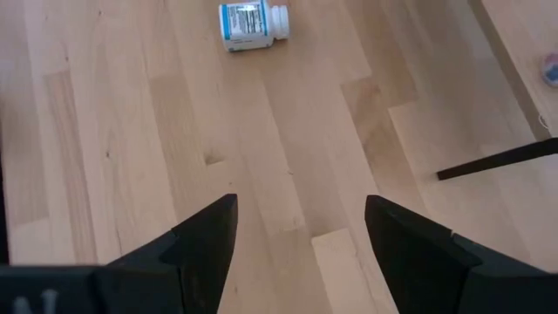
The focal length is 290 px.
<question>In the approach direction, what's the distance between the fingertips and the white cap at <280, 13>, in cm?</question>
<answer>~28.7 cm</answer>
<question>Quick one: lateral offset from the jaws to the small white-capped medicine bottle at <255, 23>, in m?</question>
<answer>0.037 m left</answer>
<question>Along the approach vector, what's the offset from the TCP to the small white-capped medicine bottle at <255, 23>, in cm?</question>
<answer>~27.8 cm</answer>
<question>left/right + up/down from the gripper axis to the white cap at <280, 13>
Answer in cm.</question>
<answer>0.7 cm left; 9.7 cm up</answer>
